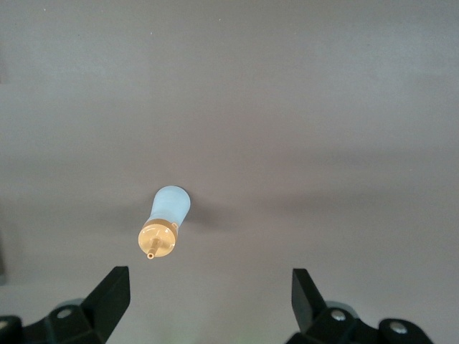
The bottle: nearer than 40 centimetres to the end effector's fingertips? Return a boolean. True
